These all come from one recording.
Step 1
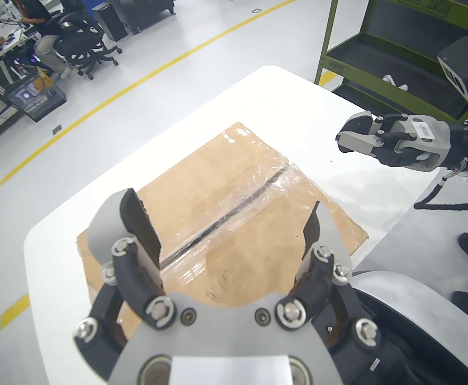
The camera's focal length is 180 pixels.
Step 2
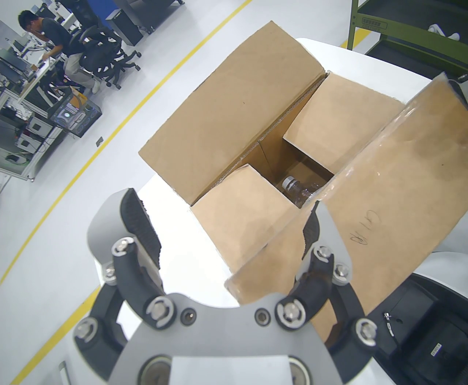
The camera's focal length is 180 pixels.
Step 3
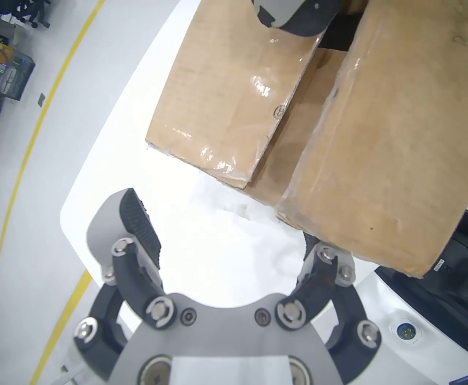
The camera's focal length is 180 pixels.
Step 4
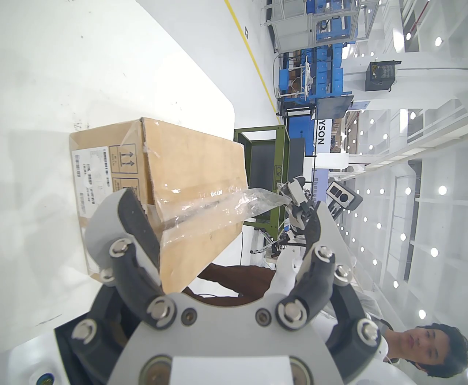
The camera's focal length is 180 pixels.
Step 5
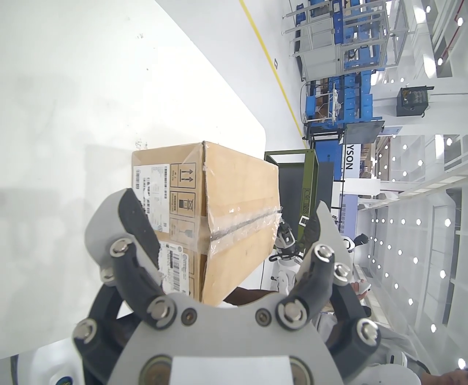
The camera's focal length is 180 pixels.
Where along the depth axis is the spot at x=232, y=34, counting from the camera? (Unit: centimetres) 163.0 cm
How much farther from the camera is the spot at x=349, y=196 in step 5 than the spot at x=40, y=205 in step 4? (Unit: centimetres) 556.8 cm
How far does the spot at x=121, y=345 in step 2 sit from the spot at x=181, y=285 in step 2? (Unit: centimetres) 40.2 cm
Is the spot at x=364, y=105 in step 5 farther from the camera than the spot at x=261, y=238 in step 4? Yes
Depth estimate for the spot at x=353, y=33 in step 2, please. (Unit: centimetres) 73.4 cm
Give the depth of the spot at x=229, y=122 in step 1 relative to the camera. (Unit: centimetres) 52.0 cm
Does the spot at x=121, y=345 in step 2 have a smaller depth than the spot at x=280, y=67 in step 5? Yes
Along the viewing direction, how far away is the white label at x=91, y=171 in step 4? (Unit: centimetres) 23.6 cm
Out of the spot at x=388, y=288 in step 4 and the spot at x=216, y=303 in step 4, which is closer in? The spot at x=216, y=303 in step 4
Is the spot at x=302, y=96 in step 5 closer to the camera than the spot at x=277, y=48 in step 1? No
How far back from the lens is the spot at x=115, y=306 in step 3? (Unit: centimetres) 7.2 cm
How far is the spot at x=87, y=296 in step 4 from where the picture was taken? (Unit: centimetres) 28.7 cm
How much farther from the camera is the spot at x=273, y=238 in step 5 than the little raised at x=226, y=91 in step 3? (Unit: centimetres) 33.0 cm
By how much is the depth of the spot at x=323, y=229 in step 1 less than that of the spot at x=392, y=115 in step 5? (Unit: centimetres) 451.8 cm
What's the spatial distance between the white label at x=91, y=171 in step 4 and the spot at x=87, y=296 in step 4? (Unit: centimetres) 22.4 cm
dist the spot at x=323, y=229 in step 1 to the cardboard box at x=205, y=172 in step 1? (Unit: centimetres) 19.7 cm
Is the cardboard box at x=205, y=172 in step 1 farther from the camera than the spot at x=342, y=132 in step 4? No
